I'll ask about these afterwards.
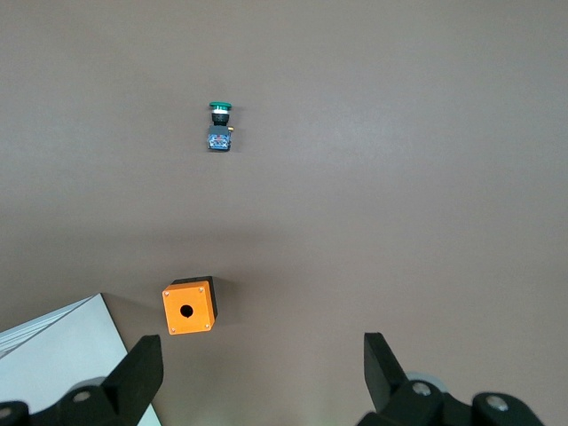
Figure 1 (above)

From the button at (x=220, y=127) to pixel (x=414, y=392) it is 21.1 in.
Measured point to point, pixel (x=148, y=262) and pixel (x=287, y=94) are 15.3 in apart.
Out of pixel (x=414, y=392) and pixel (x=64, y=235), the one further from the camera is pixel (x=64, y=235).
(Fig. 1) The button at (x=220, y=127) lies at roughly 22.7 in from the camera.
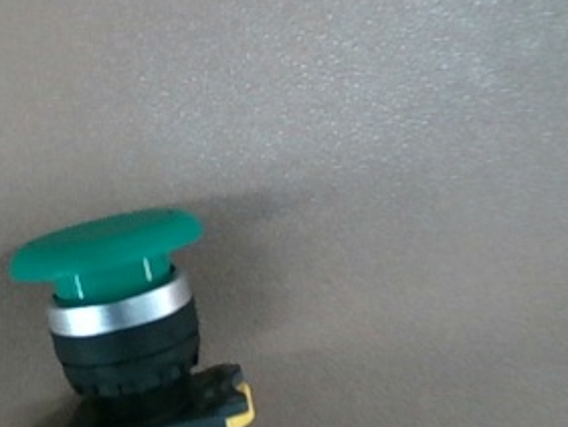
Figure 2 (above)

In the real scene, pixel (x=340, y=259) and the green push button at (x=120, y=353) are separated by 2.2 in, point to point.
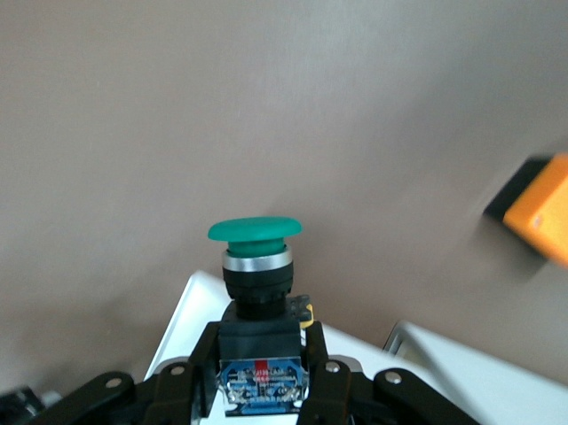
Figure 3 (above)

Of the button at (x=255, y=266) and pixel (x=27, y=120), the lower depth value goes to the button at (x=255, y=266).
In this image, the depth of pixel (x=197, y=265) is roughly 13.2 in.
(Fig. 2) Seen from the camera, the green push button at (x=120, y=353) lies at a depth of 5.6 in.
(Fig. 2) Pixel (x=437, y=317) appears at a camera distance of 7.0 in.
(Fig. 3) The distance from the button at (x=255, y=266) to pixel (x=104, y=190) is 9.8 in.
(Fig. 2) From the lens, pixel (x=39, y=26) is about 6.5 in away.
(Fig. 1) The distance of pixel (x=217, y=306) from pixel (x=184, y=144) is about 11.8 in.
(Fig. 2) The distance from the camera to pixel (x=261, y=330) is 6.8 in.
